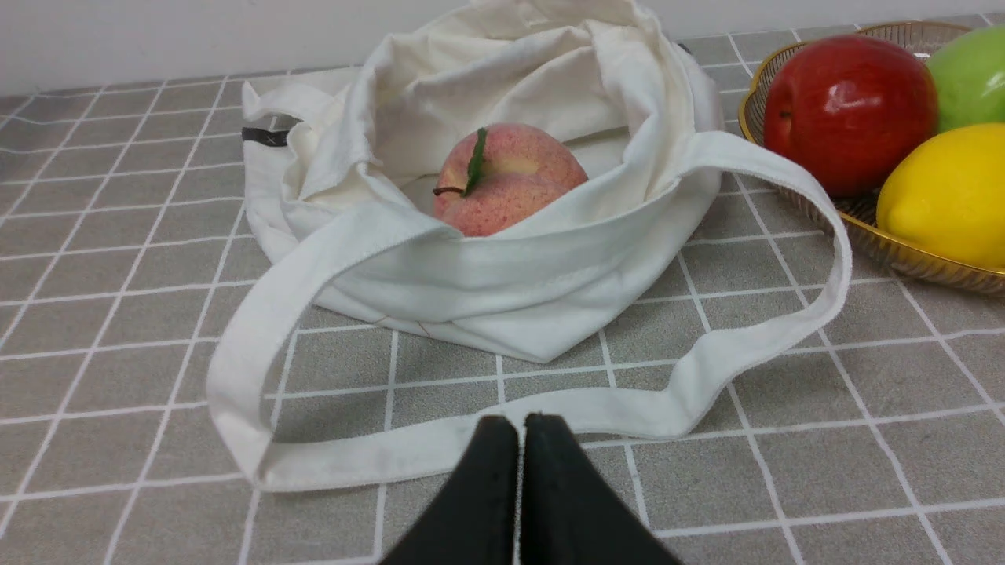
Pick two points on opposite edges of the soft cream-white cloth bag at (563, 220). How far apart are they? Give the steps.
True size ≈ 19.5 cm
Opposite edges: (272, 266), (815, 181)
Apparent size = √((815 - 272)² + (266 - 181)²) = 550 px
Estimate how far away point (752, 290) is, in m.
0.34
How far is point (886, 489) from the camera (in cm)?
25.8
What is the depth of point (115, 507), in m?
0.27
